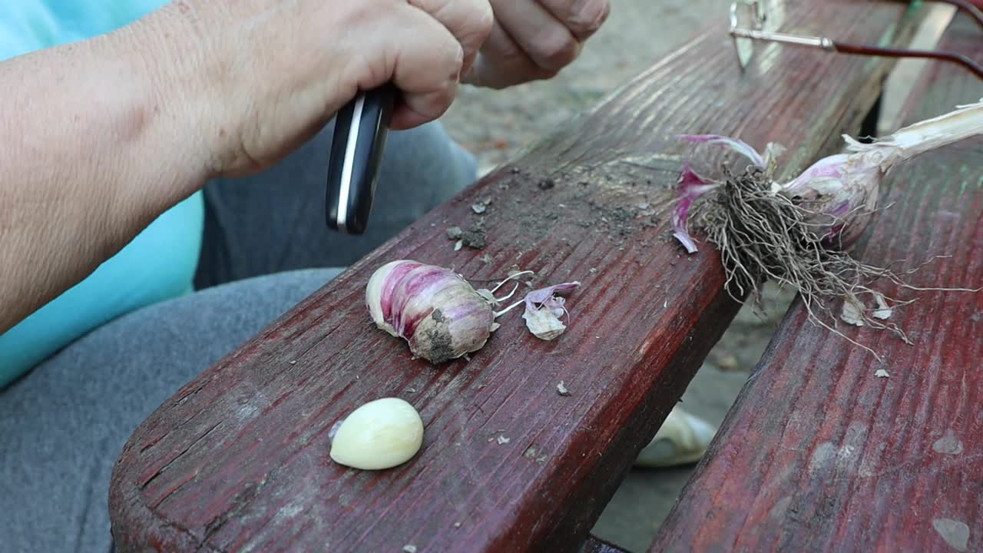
The peeled garlic clove located at column 378, row 435, length end to end in metres? Number only. 0.031
How wide should I open the fingers to get around the peeled garlic clove located at column 378, row 435 in metres? Number only. 0.022
Which is nearest the camera out of the knife and the peeled garlic clove located at column 378, row 435? peeled garlic clove
Say how far the knife located at column 358, row 160 is from the peeled garlic clove located at column 378, row 435. I need it in metres. Number only. 0.132
Edge to edge, how wide is the knife in metres? Number only. 0.020
